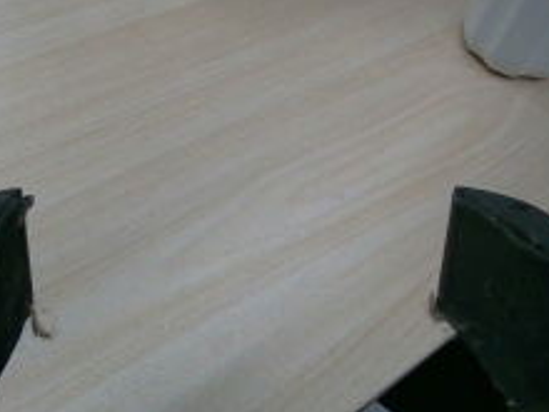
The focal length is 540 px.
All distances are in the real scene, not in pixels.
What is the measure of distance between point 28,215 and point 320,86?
0.137 meters

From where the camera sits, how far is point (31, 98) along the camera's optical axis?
0.207 m

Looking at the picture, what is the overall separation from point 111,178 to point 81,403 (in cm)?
8.0

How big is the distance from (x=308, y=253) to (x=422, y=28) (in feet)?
0.516

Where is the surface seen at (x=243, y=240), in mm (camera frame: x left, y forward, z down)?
(11, 187, 12)

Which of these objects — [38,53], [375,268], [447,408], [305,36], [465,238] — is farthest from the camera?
[305,36]

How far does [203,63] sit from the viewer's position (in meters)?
0.239

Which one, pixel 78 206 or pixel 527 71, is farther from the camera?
pixel 527 71

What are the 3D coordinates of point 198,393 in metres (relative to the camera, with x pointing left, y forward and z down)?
(0.022, 0.154, 0.053)

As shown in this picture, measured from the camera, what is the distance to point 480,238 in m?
0.088

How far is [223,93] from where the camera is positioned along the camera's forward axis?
23.0cm

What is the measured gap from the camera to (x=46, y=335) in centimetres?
15.3

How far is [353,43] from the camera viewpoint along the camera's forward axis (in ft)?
0.879

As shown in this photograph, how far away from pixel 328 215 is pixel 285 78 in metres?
0.075

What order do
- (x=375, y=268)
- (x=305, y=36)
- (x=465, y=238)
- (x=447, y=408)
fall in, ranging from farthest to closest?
(x=305, y=36) → (x=375, y=268) → (x=447, y=408) → (x=465, y=238)

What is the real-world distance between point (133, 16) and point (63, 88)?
61mm

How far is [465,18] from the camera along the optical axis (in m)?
0.280

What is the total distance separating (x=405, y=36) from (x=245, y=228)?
149mm

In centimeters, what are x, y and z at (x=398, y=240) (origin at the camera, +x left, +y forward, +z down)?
(-4.3, 20.1, 1.2)

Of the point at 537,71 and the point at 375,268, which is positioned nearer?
the point at 375,268

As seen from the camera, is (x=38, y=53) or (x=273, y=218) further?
(x=38, y=53)

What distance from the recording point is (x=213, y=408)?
15.2 cm

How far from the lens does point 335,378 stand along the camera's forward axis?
166mm
